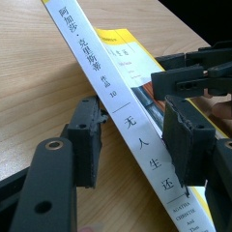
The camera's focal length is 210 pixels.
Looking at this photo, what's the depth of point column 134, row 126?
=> approximately 107 mm
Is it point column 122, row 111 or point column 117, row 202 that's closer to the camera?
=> point column 122, row 111
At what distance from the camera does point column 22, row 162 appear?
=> approximately 129 mm
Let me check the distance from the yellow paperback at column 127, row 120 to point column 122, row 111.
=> approximately 5 mm
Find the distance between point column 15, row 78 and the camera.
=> approximately 165 mm
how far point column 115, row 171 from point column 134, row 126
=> approximately 60 mm
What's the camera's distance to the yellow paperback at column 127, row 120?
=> approximately 107 mm
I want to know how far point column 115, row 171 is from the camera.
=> approximately 153 mm
